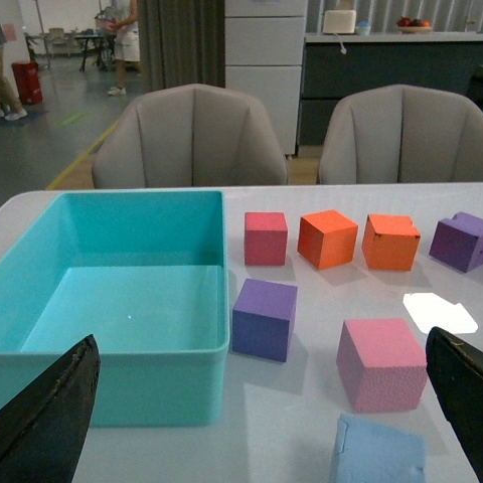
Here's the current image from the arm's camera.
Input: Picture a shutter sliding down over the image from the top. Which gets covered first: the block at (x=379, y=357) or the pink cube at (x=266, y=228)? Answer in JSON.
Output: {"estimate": "the pink cube"}
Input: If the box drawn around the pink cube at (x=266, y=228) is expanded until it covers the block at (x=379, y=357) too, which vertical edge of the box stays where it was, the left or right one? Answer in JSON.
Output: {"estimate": "left"}
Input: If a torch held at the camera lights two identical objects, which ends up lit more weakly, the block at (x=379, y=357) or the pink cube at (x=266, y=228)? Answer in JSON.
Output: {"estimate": "the pink cube"}
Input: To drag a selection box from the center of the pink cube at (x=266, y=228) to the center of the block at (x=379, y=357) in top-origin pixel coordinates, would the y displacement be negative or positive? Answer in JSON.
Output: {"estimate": "positive"}
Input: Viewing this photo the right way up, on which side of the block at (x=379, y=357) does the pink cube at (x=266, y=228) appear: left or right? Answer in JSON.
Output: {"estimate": "left"}
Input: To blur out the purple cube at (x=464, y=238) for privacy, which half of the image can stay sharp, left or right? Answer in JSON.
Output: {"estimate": "left"}
